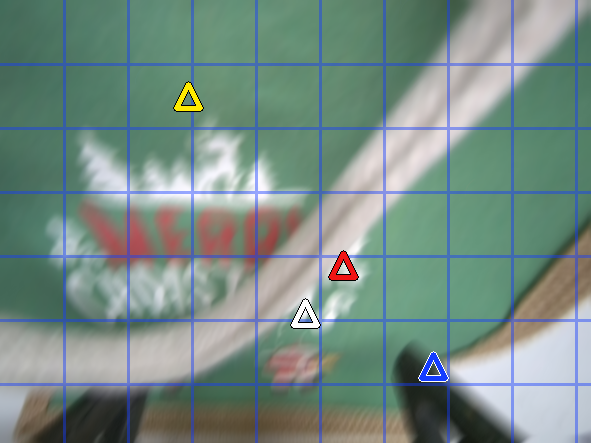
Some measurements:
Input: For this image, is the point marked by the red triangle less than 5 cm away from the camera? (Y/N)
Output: N
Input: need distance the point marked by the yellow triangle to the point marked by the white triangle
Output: 8.4 cm
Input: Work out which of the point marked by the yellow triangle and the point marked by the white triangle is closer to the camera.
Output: the point marked by the yellow triangle
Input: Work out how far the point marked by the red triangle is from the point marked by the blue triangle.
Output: 4.1 cm
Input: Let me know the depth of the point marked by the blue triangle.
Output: 8.6 cm
